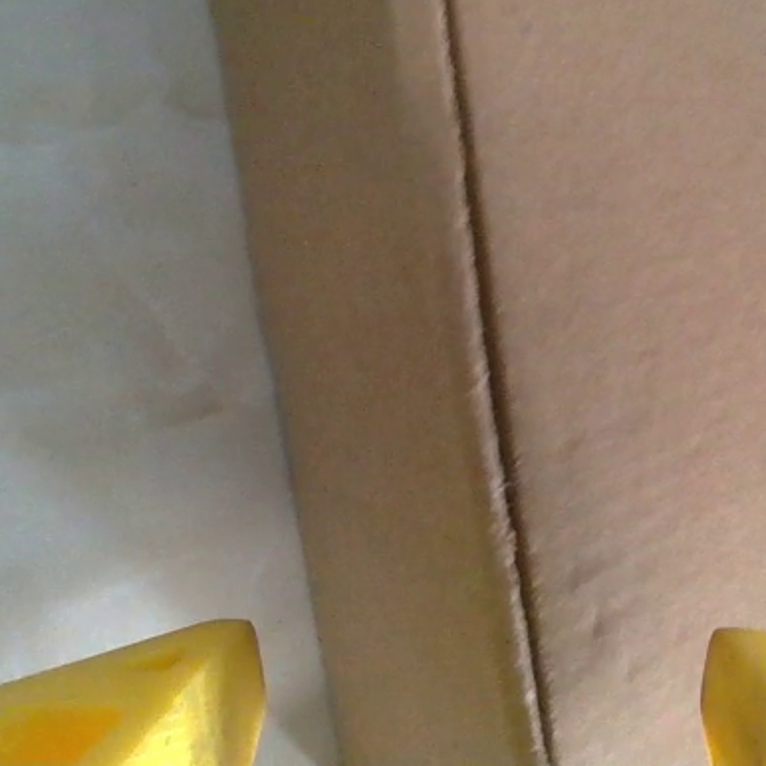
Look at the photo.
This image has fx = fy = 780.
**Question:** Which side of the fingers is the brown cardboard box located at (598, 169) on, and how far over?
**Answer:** 14 millimetres to the right.

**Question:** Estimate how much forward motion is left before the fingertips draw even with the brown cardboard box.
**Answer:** Around 30 millimetres.

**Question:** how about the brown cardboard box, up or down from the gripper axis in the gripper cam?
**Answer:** Up.

